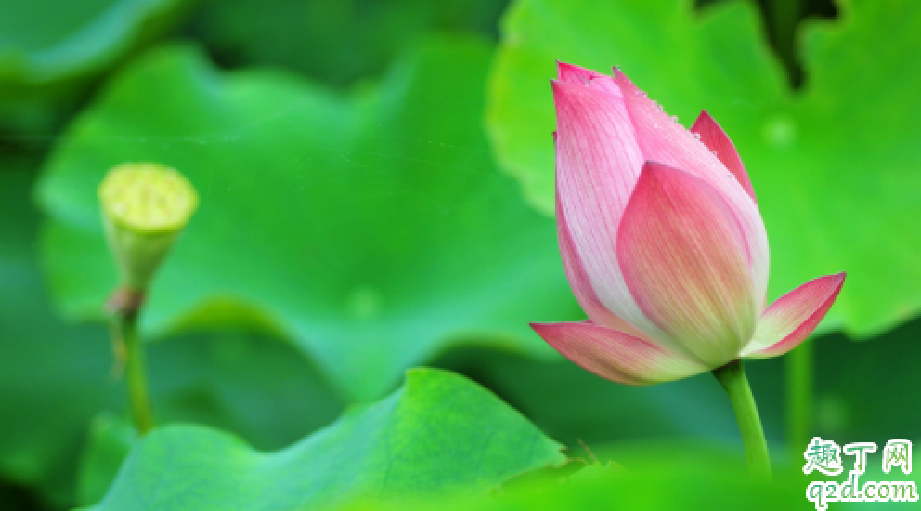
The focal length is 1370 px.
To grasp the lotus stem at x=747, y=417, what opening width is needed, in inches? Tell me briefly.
Somewhere near 0.3 in.
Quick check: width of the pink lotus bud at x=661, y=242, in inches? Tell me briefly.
Looks like 4.7 in.
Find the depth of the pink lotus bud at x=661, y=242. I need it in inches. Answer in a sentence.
The pink lotus bud at x=661, y=242 sits about 18.7 in away.
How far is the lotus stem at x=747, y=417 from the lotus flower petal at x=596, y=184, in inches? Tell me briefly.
Estimated: 3.9 in.
